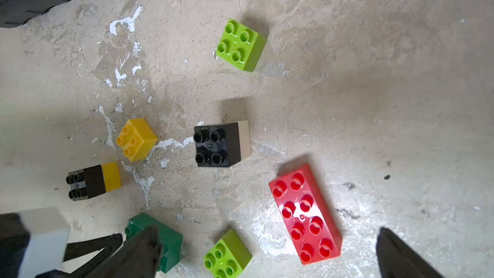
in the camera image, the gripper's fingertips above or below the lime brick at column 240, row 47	below
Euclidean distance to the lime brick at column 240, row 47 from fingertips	14 centimetres
